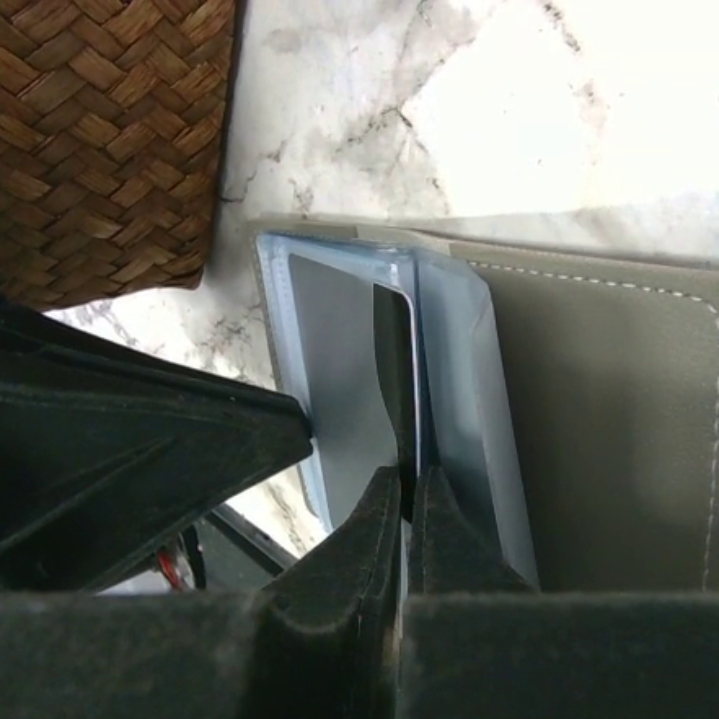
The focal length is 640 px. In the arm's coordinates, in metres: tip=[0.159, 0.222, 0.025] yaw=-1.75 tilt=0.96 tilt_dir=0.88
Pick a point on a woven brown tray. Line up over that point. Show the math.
Woven brown tray: pixel (69, 114)
Spot straight below the gripper: (460, 458)
Error right in the image ≈ -0.094 m
Error up in the image ≈ 0.076 m
Image right, in the arm's axes = (cos(yaw), sin(yaw)) = (cos(-1.75), sin(-1.75)) = (-0.178, -0.984)
Image up, in the arm's axes = (-sin(yaw), cos(yaw)) = (0.984, -0.178)
Move = error right × image right + error up × image up = -0.094 × (-0.178, -0.984) + 0.076 × (0.984, -0.178) = (0.092, 0.079) m
Target = tip + move = (0.159, 0.222) + (0.092, 0.079) = (0.251, 0.301) m
Length of the move = √(0.092² + 0.079²) = 0.121 m
Lined up already (within 0.02 m)? 0.121 ≥ 0.02, so no
